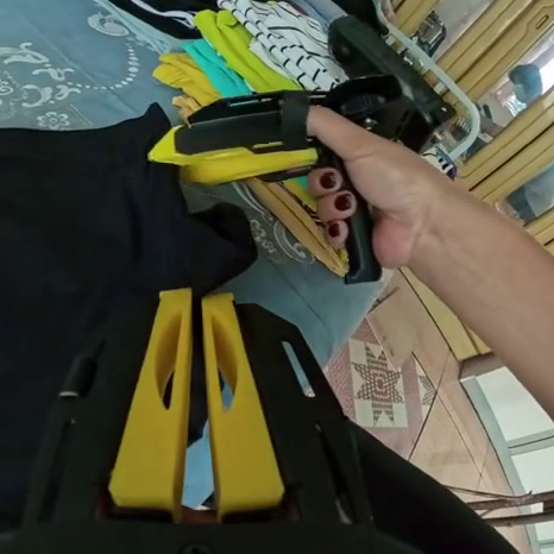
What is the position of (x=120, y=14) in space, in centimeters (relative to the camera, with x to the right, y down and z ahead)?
(-35.1, -69.1, 64.5)

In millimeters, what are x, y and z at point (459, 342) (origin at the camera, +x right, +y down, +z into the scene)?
(1275, 416, 2135)

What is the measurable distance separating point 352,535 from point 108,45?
0.846 metres

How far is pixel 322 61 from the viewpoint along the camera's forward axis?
0.453 metres

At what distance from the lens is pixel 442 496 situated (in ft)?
1.101

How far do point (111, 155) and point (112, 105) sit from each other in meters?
0.151

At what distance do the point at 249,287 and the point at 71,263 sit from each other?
0.728 feet

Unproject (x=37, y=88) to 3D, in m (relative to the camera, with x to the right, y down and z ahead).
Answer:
(-0.375, -0.332, 0.410)

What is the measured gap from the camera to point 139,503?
52 mm

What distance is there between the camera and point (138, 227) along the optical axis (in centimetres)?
38.1

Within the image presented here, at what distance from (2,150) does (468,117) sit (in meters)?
1.858

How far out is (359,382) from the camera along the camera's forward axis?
1.488 meters

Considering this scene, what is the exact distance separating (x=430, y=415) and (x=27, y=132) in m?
2.085

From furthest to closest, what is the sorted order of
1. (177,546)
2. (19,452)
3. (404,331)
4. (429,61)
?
(404,331), (429,61), (19,452), (177,546)

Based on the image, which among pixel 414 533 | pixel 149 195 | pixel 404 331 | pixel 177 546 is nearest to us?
pixel 177 546

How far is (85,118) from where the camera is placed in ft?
1.419

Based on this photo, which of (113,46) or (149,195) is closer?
(149,195)

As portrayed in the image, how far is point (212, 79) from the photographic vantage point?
50.2 cm

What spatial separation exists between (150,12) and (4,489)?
939 millimetres

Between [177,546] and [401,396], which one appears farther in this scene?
[401,396]

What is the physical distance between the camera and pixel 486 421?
81.28 inches

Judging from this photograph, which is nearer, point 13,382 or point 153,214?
point 13,382

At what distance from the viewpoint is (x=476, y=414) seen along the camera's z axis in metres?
2.074
